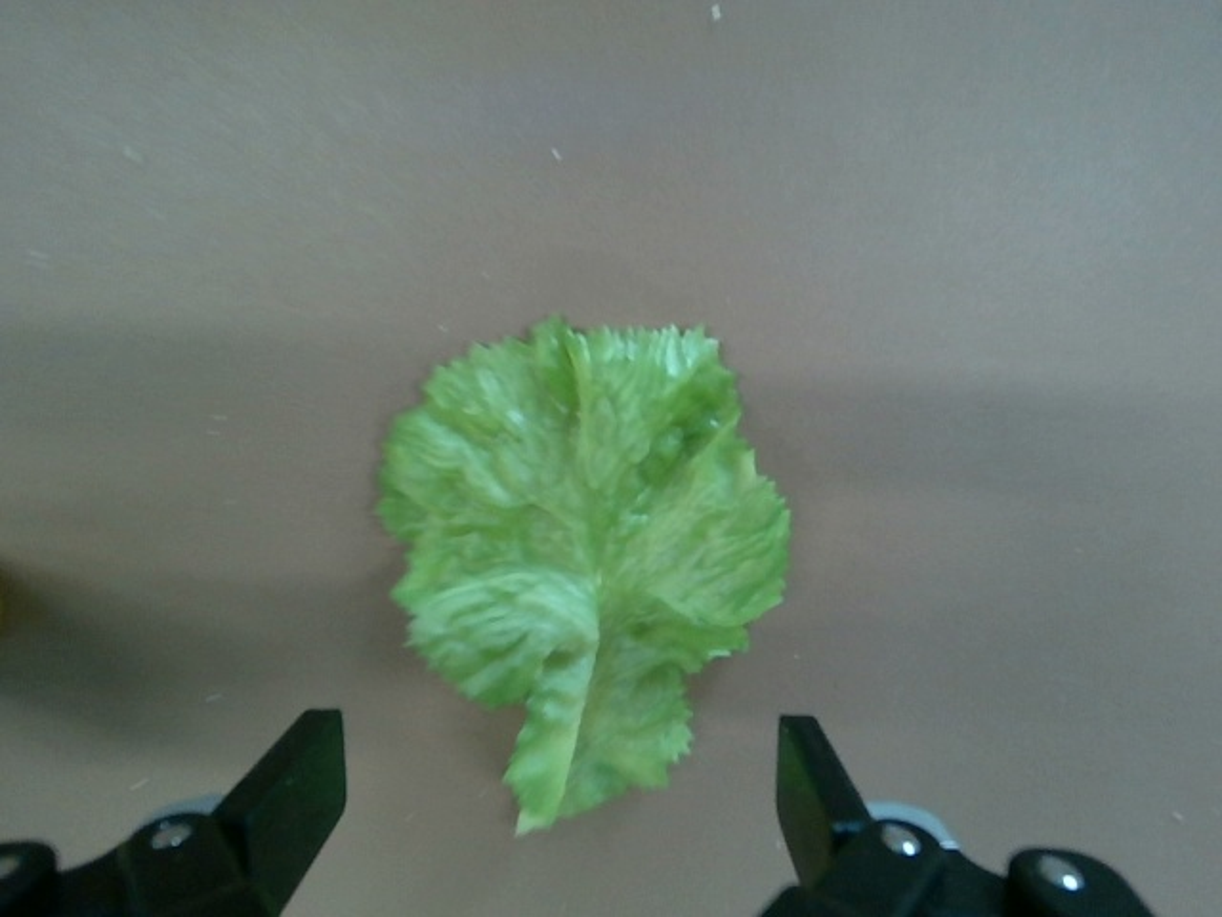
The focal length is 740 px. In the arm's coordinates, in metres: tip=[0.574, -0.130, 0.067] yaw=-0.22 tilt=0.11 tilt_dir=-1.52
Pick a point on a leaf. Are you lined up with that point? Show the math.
Leaf: pixel (583, 554)
Where the gripper would land: (571, 628)
Offset right in the image ~ 0.003 m
Offset up in the image ~ 0.018 m
Image right, in the arm's axes = (cos(yaw), sin(yaw)) = (cos(-0.22), sin(-0.22)) = (0.976, -0.218)
Image up, in the arm's axes = (-sin(yaw), cos(yaw)) = (0.218, 0.976)
Move = offset right * image right + offset up * image up = 0.003 * (0.976, -0.218) + 0.018 * (0.218, 0.976) = (0.007, 0.017) m
Goal = tip + move = (0.574, -0.130) + (0.007, 0.017) = (0.581, -0.113) m
Length of the move = sqrt(0.007**2 + 0.017**2) = 0.018 m
Lined up (within 0.02 m)? 0.018 < 0.02, so yes
